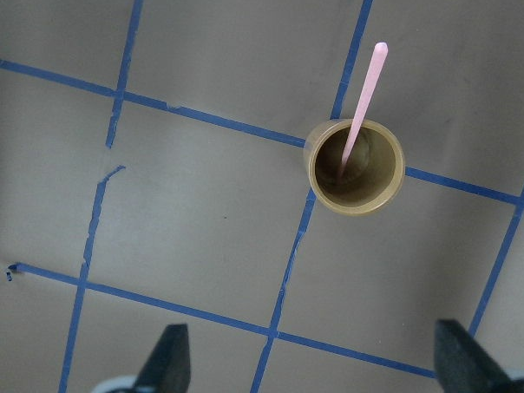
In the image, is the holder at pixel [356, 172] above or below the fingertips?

Above

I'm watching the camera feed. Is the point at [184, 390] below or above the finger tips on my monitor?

Below

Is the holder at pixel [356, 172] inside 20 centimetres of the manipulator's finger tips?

No

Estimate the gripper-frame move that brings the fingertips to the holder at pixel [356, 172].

Right: 7.3 centimetres, up: 3.9 centimetres, forward: 29.7 centimetres

